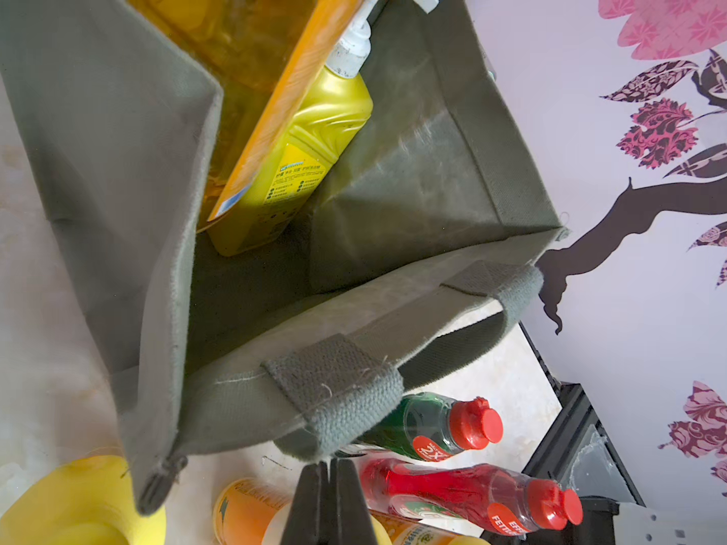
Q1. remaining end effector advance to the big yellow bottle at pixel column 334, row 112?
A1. 8.0 inches more.

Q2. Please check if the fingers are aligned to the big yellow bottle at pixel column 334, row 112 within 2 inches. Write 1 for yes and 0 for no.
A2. 0

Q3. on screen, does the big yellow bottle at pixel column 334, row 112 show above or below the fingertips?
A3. The big yellow bottle at pixel column 334, row 112 appears above the fingertips in the camera image.

